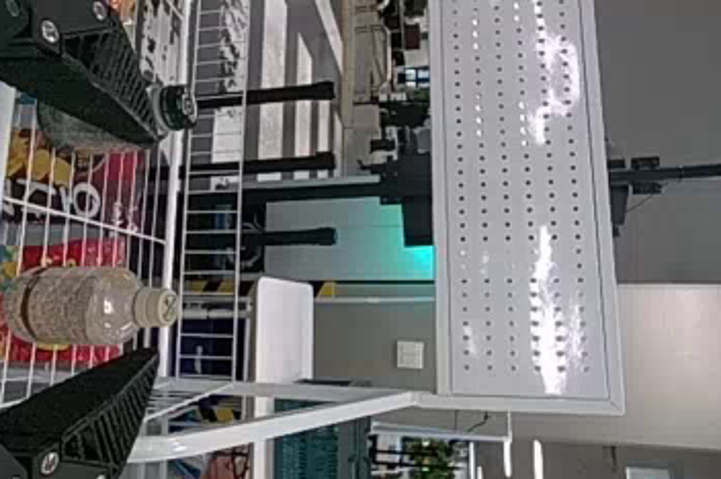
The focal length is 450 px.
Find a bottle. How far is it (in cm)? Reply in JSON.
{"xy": [74, 306], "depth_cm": 30.9}
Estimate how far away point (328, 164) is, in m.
1.819
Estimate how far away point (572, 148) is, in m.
0.508
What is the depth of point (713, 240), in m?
2.850
